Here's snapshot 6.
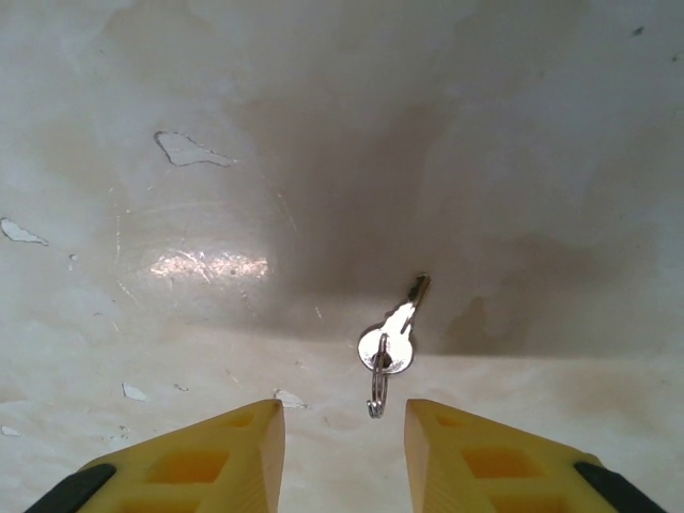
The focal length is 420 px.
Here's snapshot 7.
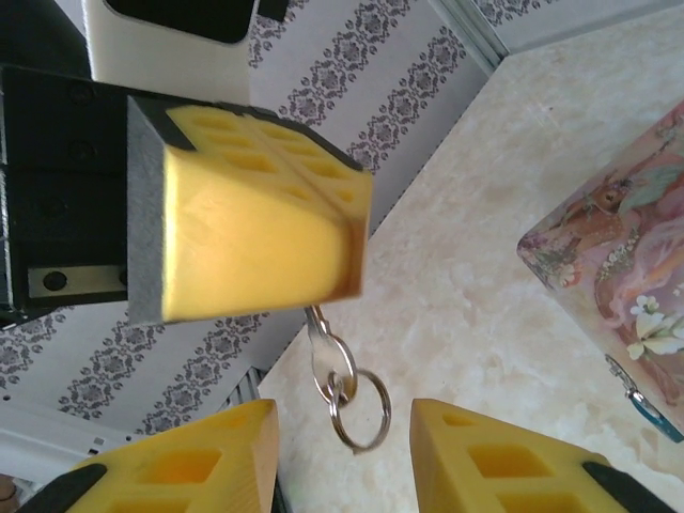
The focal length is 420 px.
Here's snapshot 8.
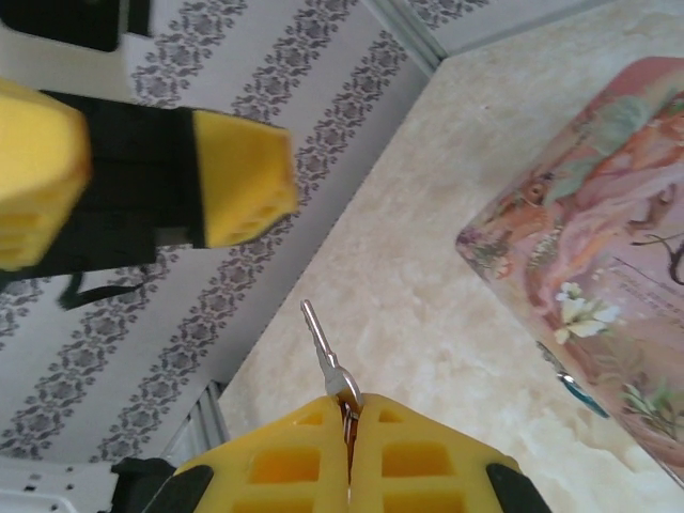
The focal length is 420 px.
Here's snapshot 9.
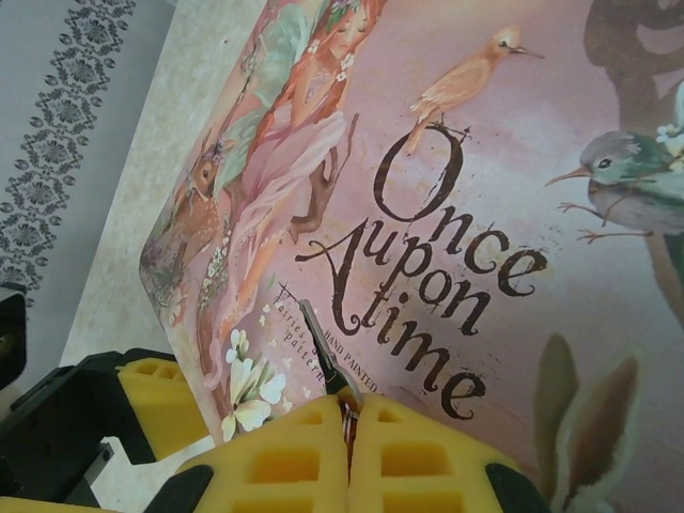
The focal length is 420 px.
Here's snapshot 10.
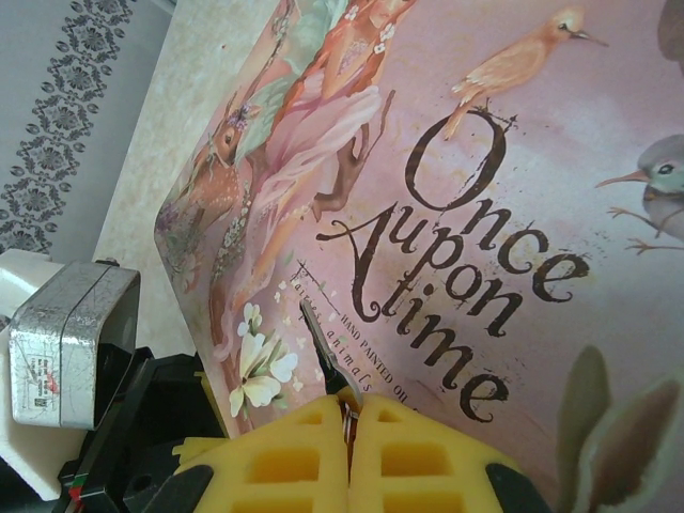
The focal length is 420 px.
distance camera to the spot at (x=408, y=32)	126 mm.
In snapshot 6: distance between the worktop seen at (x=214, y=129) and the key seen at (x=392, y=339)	64 mm.
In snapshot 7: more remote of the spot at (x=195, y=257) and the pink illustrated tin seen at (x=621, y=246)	The pink illustrated tin seen at (x=621, y=246).
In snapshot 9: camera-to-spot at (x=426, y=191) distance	107 mm.
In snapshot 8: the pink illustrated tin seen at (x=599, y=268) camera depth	224 mm.
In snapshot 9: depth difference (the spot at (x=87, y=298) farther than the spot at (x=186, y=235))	348 mm.
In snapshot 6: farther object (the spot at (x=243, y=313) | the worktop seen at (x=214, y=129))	The spot at (x=243, y=313).
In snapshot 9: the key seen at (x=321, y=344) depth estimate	114 mm.
